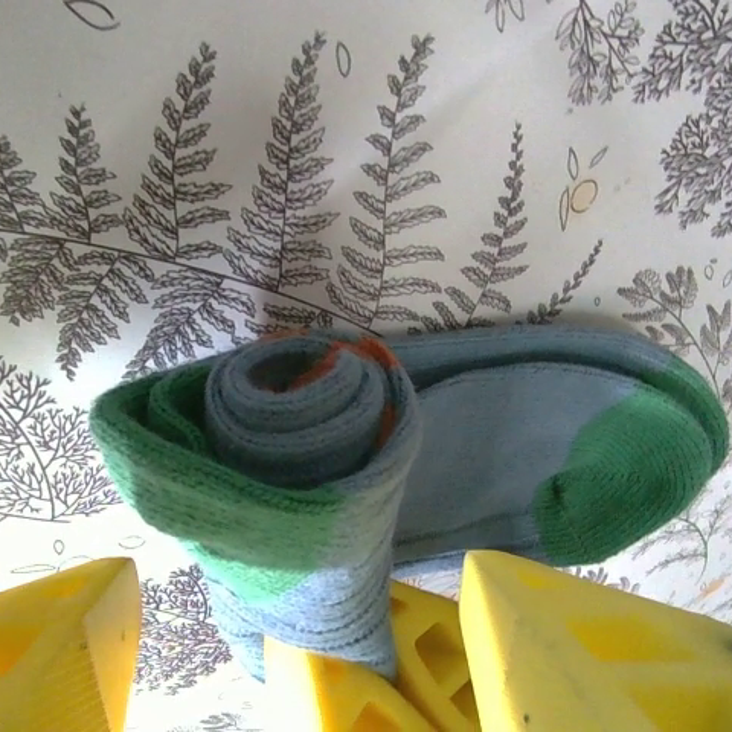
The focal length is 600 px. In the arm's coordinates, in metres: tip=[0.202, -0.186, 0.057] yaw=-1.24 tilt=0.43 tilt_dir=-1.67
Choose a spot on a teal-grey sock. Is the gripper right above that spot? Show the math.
Teal-grey sock: at (302, 414)
Going straight down, the gripper lands at: (215, 411)
Offset right in the picture ≈ 0.006 m
Offset up in the picture ≈ 0.023 m
Picture right, in the arm's axes = (cos(yaw), sin(yaw)) = (cos(-1.24), sin(-1.24)) = (0.325, -0.946)
Picture up, in the arm's axes = (-sin(yaw), cos(yaw)) = (0.946, 0.325)
Move = offset right * picture right + offset up * picture up = 0.006 * (0.325, -0.946) + 0.023 * (0.946, 0.325) = (0.024, 0.002) m
New position = tip + move = (0.202, -0.186) + (0.024, 0.002) = (0.226, -0.184) m
Length of the move = sqrt(0.024^2 + 0.002^2) = 0.024 m
Lined up (within 0.02 m)? 0.024 >= 0.02, so no
